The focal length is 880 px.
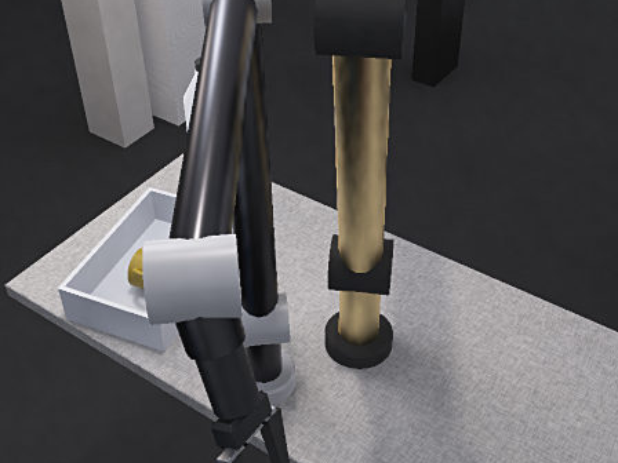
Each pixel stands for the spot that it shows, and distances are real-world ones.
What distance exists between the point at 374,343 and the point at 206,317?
69.0 centimetres

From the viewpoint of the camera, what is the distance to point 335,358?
1.446m

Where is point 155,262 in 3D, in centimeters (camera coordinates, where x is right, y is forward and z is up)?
(-13.5, 76.8, -2.7)

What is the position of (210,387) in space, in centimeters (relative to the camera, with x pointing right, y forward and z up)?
(-9.3, 82.7, -14.8)

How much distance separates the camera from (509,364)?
1.447 m

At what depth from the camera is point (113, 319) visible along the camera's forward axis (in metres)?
1.477

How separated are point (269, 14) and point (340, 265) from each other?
0.418m

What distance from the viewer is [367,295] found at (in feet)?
4.466

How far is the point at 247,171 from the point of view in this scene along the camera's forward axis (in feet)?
3.839

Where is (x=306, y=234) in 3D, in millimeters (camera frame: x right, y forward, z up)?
(-4, 1696, -7)

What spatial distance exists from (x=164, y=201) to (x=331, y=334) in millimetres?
455

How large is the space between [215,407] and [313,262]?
2.669 feet

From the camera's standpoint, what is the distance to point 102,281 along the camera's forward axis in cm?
160.1

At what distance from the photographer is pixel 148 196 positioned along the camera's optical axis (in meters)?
1.683

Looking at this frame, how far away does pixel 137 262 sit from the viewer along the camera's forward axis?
1.542m

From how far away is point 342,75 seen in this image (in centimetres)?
99.5
